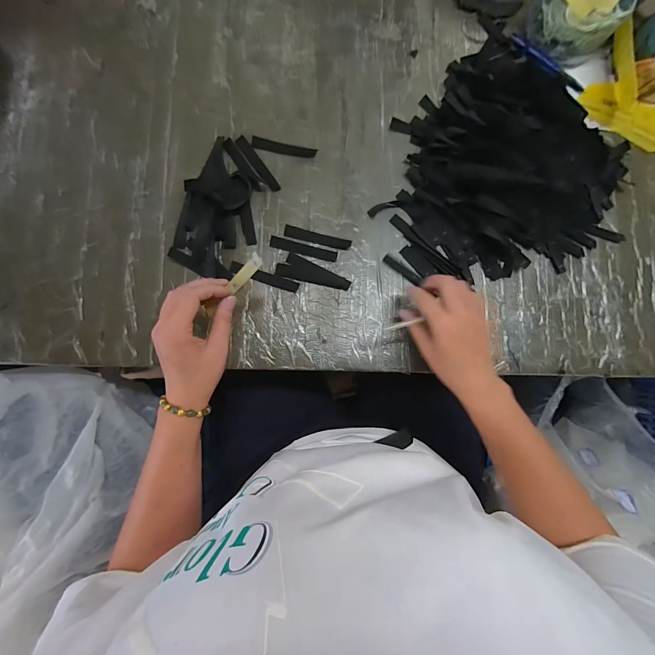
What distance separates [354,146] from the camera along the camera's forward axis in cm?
44.2

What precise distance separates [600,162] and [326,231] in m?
0.397

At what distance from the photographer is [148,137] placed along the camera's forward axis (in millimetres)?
419

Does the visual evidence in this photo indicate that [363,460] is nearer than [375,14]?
Yes

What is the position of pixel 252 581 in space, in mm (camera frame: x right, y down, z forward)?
(-42, 144, 175)

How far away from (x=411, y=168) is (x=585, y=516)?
45.9 centimetres

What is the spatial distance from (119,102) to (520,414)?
0.636 meters

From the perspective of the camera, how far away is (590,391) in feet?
2.002

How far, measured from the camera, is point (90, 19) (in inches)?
16.69

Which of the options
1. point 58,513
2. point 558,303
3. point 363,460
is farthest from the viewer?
point 558,303

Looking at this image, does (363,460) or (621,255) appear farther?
(621,255)

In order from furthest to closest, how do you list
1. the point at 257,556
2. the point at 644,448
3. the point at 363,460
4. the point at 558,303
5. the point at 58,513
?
the point at 644,448 > the point at 558,303 > the point at 58,513 > the point at 363,460 > the point at 257,556

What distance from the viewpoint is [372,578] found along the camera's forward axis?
17.8cm

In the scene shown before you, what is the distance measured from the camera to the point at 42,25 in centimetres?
42.0

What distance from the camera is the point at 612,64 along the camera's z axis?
0.474 meters

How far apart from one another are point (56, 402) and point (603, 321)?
73.5cm

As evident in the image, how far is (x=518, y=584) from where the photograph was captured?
17.1cm

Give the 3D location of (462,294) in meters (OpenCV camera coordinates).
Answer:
(0.148, -0.036, 0.339)

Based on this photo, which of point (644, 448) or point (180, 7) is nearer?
point (180, 7)

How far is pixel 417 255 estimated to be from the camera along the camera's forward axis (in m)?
0.426

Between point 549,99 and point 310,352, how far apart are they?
1.529ft

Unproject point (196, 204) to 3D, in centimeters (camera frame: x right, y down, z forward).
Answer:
(-17.0, -16.0, 40.2)

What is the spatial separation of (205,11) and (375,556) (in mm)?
679
